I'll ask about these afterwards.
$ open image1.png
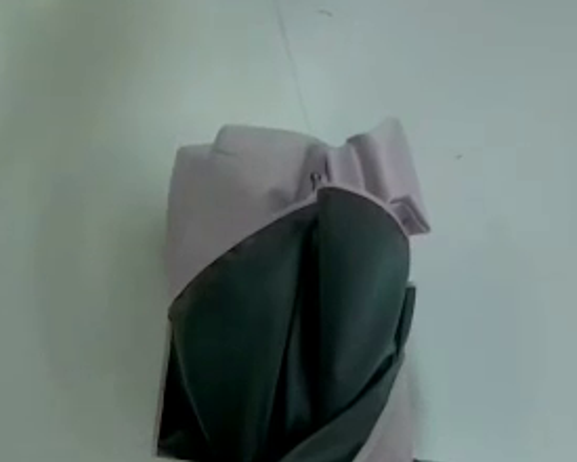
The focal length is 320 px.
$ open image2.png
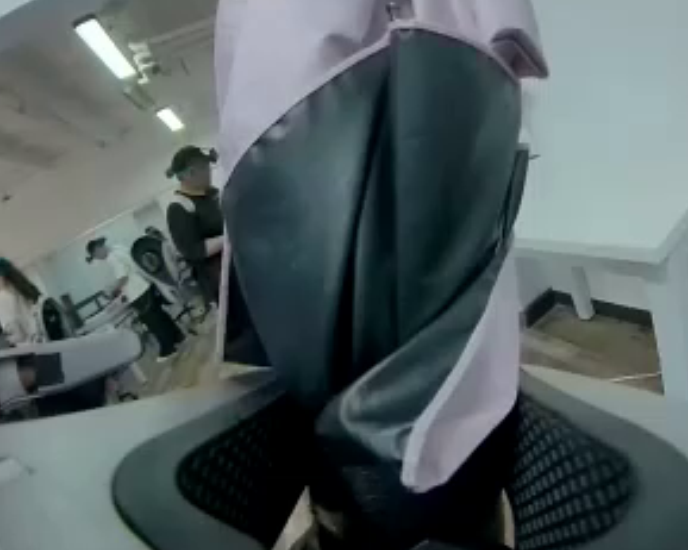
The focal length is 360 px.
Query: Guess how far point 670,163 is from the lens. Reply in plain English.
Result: The distance from the camera to point 670,163 is 0.475 m.
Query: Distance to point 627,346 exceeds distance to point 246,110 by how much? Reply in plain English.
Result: Seen from the camera, point 627,346 lies further off than point 246,110 by about 1.034 m.
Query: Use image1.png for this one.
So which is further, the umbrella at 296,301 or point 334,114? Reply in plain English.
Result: When the umbrella at 296,301 and point 334,114 are compared by camera distance, the farther is point 334,114.
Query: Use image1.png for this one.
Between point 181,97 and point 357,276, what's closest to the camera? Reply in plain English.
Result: Of point 181,97 and point 357,276, the shallower in depth is point 357,276.
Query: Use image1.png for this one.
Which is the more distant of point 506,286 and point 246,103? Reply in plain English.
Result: Of point 506,286 and point 246,103, the more remote from the camera is point 246,103.
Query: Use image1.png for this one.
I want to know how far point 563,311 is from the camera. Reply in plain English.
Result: The camera is separated from point 563,311 by 0.098 m.
